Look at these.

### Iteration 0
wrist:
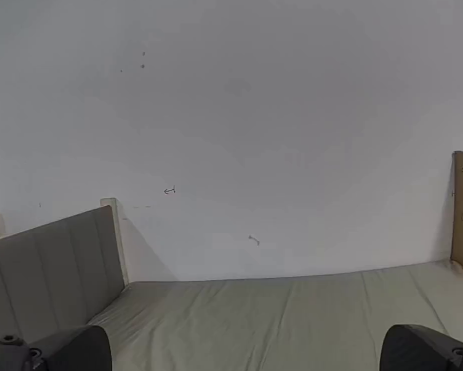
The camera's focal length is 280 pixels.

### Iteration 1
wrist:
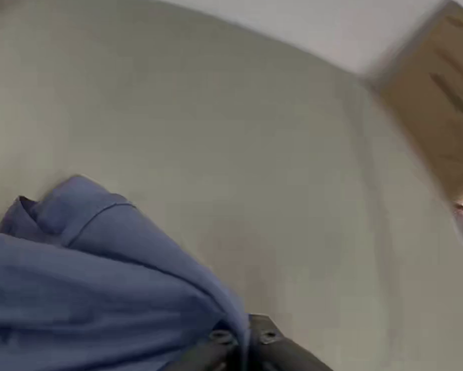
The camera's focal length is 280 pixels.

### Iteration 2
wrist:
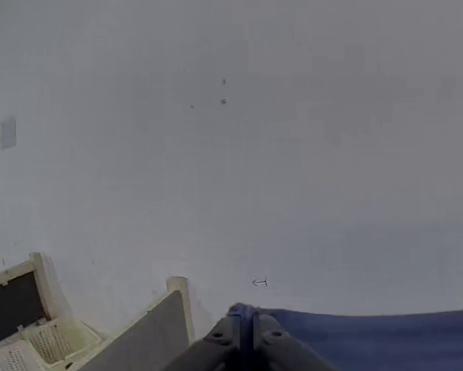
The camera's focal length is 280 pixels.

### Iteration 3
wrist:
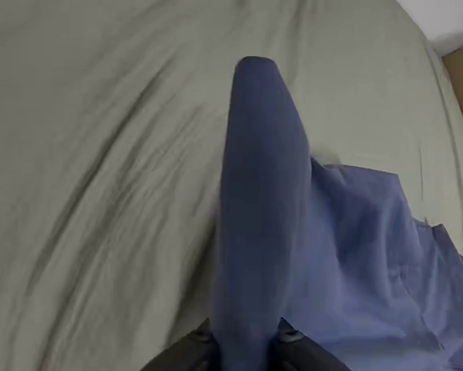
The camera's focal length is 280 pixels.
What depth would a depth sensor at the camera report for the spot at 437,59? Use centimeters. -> The camera is 87 centimetres from the spot at 437,59.
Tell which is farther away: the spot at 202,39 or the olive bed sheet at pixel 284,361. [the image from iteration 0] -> The spot at 202,39 is more distant.
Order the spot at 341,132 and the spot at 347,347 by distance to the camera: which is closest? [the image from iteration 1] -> The closer one is the spot at 347,347.
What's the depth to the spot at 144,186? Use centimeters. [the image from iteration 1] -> Depth: 32 centimetres.
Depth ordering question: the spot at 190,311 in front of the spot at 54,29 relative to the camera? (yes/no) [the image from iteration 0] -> yes
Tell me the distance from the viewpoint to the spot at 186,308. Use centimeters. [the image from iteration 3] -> I'd say 15 centimetres.
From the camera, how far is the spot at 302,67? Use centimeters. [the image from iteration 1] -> Approximately 77 centimetres.
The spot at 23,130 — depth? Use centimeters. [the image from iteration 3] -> About 13 centimetres.
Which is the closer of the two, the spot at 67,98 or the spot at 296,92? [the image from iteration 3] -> The spot at 67,98 is closest.
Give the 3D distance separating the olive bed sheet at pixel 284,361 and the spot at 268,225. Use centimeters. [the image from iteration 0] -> My estimate is 60 centimetres.
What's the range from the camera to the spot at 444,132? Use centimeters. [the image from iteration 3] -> Depth: 54 centimetres.
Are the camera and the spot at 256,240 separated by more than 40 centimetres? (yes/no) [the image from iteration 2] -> yes
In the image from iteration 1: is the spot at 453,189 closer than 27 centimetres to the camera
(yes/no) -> no
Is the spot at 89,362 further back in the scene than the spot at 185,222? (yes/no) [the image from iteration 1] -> no
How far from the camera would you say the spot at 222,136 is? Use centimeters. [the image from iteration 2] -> 82 centimetres or so.
